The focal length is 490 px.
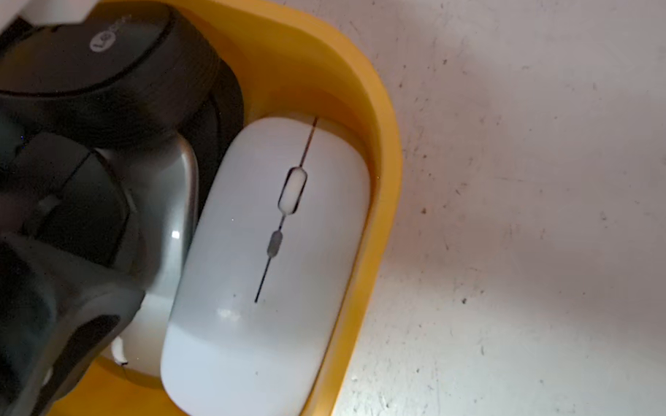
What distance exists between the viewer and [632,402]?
0.214 meters

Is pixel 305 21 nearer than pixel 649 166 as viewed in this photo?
Yes

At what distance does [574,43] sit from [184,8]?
0.163 metres

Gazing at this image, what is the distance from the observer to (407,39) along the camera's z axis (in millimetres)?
222

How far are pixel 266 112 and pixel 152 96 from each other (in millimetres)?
62

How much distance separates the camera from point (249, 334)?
0.586ft

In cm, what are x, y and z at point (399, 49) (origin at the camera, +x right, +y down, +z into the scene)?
(2.8, -6.7, 22.3)

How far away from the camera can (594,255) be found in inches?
8.49

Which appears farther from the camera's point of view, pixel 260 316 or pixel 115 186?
pixel 260 316

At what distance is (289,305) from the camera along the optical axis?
0.180 m

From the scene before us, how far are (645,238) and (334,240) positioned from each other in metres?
0.129

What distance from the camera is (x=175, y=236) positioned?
18.3cm

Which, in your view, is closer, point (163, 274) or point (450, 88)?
point (163, 274)

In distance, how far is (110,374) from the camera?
207 mm

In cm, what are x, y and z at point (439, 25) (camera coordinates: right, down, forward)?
(4.6, -7.6, 22.1)

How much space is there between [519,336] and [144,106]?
173 mm

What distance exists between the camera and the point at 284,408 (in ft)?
0.608

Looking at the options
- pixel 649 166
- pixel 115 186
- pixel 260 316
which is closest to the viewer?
pixel 115 186

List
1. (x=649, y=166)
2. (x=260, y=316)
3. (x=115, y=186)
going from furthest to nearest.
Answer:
(x=649, y=166), (x=260, y=316), (x=115, y=186)

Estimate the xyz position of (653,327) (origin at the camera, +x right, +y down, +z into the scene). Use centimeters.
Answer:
(12.5, 4.3, 21.4)

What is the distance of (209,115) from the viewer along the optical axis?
0.639 feet

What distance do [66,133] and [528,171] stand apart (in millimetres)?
186

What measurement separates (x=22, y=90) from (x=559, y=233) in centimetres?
21.7
